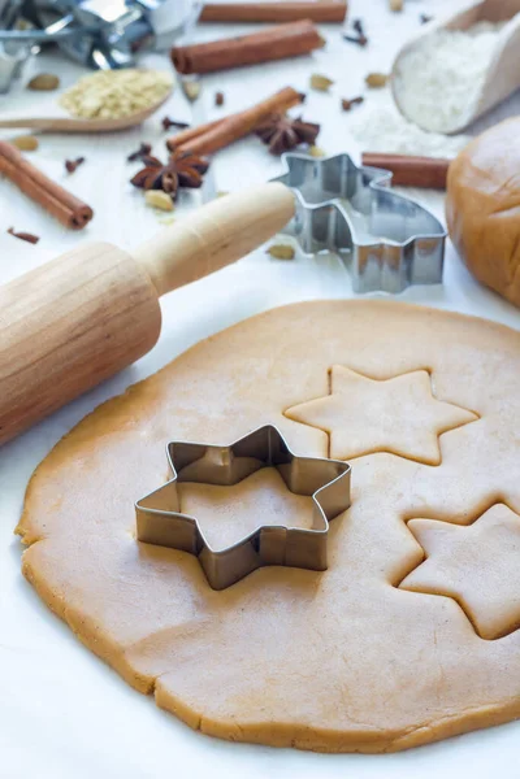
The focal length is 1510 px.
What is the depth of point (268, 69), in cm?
70.9
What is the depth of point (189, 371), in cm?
52.5
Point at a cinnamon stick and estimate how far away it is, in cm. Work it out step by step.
Pixel: (248, 48)
Edge pixels: (173, 62), (320, 35)
Size in pixels = √((320 − 173)² + (62 − 35)²) = 149 px
Physical size ≈ 7.0 cm
Depth = focal length × physical size ÷ size in pixels = 1510 × 7.0 ÷ 149 = 70.9 cm
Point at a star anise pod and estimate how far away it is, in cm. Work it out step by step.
Pixel: (172, 173)
Edge pixels: (130, 179), (208, 166)
Size in pixels = √((208 − 130)² + (179 − 166)²) = 79 px
Physical size ≈ 3.3 cm
Depth = focal length × physical size ÷ size in pixels = 1510 × 3.3 ÷ 79 = 63.1 cm
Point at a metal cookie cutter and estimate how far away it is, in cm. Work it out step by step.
Pixel: (234, 471)
Edge pixels: (138, 513), (349, 497)
Size in pixels = √((349 − 138)² + (513 − 497)²) = 212 px
Physical size ≈ 6.6 cm
Depth = focal length × physical size ÷ size in pixels = 1510 × 6.6 ÷ 212 = 47.0 cm
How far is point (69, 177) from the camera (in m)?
0.634
